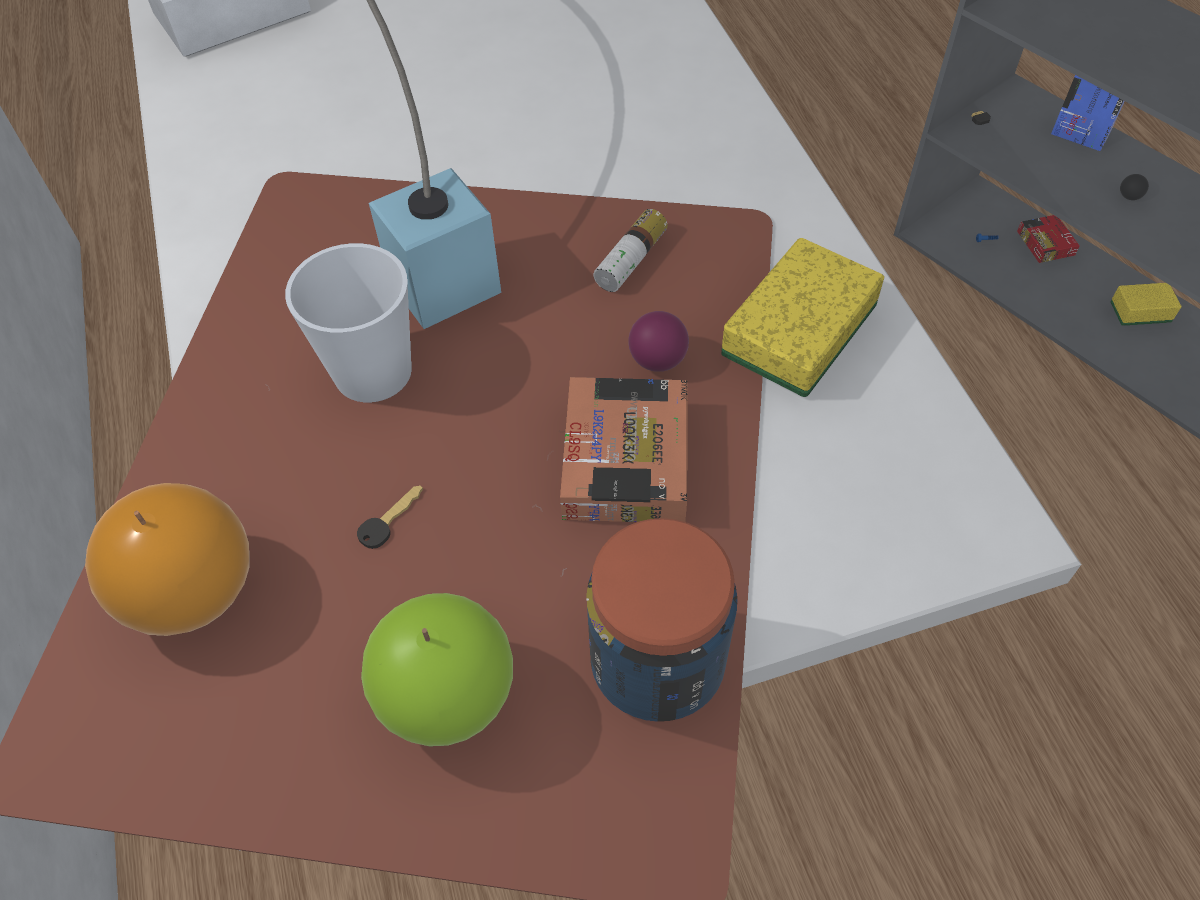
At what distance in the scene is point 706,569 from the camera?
1.669 ft

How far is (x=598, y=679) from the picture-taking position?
1.847 ft

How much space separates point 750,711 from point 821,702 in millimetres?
98

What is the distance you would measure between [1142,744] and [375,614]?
3.893ft

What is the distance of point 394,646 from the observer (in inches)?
20.47

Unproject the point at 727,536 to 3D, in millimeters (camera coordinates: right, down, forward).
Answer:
(76, 52, 632)

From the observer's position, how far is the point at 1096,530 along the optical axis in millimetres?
1573

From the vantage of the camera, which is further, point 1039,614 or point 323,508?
point 1039,614

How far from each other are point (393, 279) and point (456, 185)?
0.08m

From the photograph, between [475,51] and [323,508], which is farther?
[475,51]

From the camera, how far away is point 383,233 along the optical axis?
69.7 cm

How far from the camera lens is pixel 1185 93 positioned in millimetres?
1435

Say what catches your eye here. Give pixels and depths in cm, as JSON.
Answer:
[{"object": "key", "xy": [382, 524], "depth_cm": 63.7}, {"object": "sponge", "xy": [801, 316], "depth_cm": 69.1}]

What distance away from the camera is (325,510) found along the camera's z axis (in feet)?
2.12

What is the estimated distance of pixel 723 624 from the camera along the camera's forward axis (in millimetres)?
506

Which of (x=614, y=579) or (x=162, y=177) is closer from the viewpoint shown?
(x=614, y=579)

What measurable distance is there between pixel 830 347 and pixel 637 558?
241 mm

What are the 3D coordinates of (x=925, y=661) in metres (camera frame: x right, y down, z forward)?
(0.451, 0.293, 1.460)
